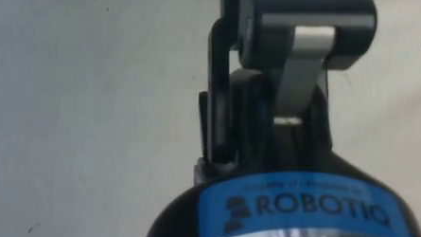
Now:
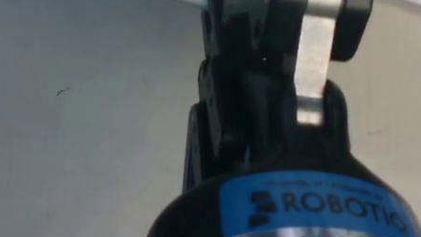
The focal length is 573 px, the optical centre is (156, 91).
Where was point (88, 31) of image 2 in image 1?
[42, 173]
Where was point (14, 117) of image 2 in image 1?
out of view
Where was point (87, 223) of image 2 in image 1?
out of view
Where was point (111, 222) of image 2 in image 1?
out of view
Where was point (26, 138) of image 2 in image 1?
out of view
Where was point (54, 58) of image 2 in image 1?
[17, 202]
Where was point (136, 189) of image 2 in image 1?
out of view
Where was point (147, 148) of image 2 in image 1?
out of view
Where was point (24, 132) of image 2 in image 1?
out of view
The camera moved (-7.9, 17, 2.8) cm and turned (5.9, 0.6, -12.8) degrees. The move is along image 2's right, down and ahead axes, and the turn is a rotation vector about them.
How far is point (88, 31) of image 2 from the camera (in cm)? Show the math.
Match in image 1: (42, 173)
Lens distortion: small
Corrected for the turn = (42, 173) rotated by (-5.9, -0.6, 12.8) degrees = (11, 205)
Parallax in y = 205 − 31 = 174 px
Pixels from centre = 205 − 91 = 114 px
Depth = (focal length × move down − pixels from centre × move ahead) ÷ parallax = (573 × 17 − 114 × 2.8) ÷ 174 = (9741 − 319.2) ÷ 174 = 9421.8 ÷ 174 = 54.1 cm
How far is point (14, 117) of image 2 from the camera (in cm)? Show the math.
Match in image 1: out of view, so can't triangulate
Depth ≈ 56.2 cm
